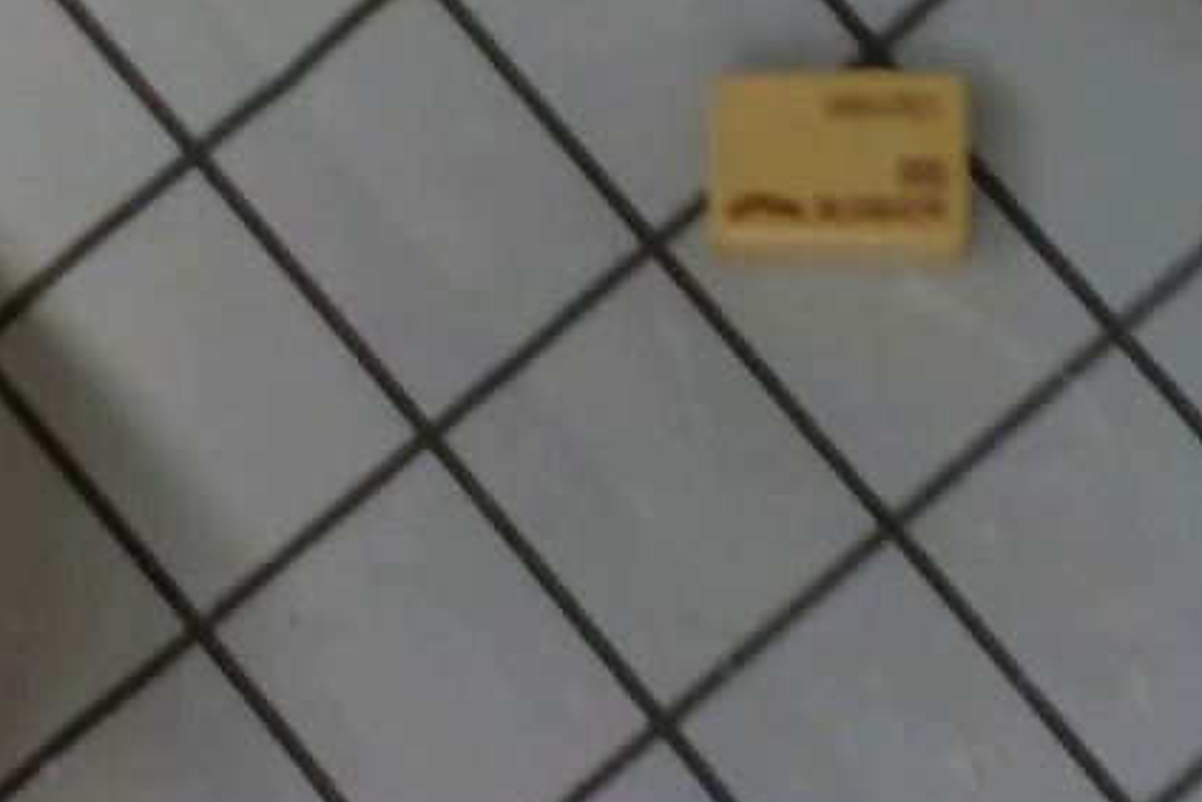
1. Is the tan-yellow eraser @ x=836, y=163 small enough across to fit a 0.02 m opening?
no
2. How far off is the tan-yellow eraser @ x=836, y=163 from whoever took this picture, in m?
0.255 m
